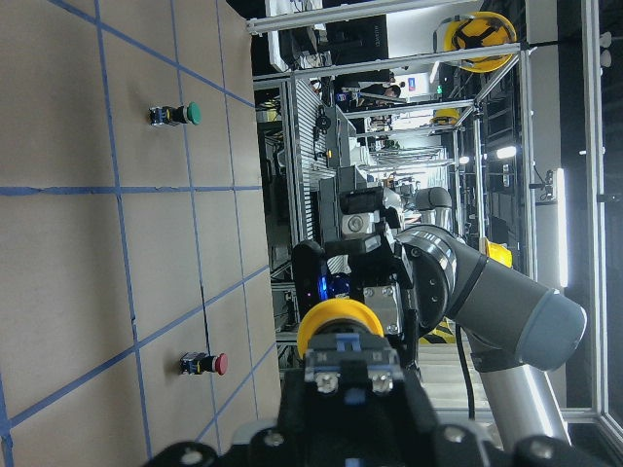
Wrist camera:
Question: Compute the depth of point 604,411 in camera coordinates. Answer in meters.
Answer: 1.454m

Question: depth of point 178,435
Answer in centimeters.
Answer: 80.0cm

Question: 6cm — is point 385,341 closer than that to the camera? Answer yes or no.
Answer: no

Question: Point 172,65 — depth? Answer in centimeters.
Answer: 85.7cm

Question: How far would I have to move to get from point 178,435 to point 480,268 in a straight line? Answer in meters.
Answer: 0.634m

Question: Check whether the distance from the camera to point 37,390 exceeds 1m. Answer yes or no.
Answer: no

